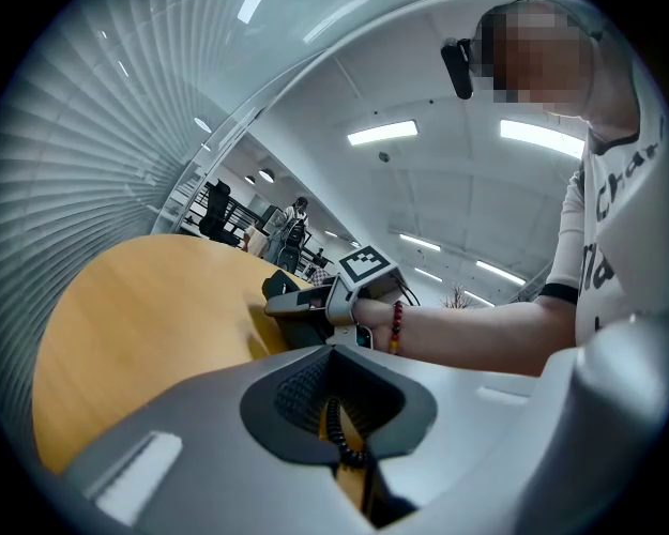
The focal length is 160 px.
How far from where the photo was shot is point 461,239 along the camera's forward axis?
152.17 inches

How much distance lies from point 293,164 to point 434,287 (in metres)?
6.124

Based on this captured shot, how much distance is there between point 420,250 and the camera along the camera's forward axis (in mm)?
5374

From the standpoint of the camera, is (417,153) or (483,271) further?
(483,271)

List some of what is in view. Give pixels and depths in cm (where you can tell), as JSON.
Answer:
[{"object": "cord", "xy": [335, 418]}, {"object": "handset", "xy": [283, 286], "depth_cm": 26.6}]

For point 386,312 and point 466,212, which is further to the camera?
point 466,212

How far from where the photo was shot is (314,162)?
3.285 m

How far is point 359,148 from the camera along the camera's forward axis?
3201 millimetres

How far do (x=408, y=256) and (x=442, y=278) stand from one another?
1609 mm

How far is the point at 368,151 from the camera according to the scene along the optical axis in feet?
10.477

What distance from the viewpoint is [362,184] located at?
14.106ft

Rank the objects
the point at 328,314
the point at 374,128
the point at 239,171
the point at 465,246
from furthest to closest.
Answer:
the point at 239,171 > the point at 465,246 > the point at 374,128 > the point at 328,314

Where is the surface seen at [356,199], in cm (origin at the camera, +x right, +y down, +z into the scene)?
(67.3, -205.2, 462.4)

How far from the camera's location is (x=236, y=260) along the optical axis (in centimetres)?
41.5

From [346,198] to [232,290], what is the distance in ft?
14.975

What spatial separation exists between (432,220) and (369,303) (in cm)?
498.1

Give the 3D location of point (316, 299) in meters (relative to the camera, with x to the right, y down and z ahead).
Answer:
(-0.023, 0.039, 0.197)

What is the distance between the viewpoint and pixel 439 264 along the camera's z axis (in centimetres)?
558.8
